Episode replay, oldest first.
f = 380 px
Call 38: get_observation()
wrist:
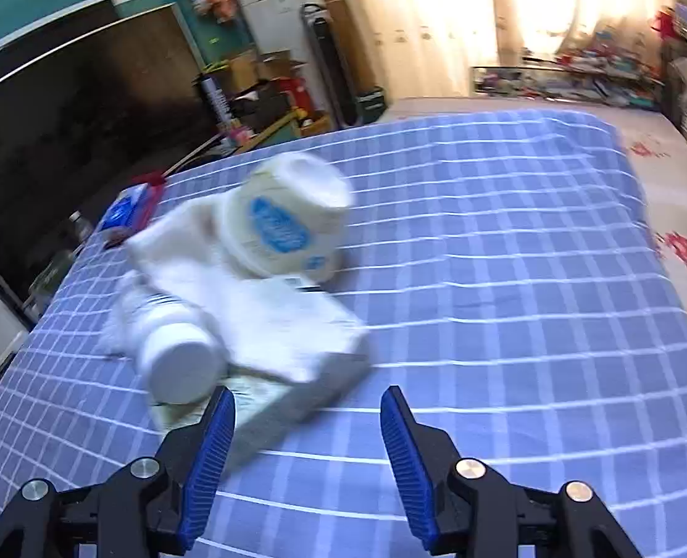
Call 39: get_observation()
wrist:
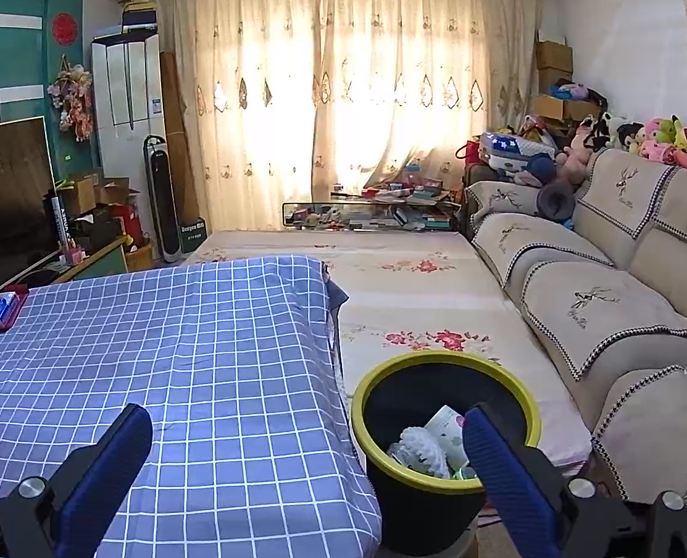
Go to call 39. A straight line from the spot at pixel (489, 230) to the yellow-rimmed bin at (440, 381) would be 1.63 m long.
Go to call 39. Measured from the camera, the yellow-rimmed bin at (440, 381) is 0.52 m away.
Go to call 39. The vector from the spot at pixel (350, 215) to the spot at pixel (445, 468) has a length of 2.45 m.
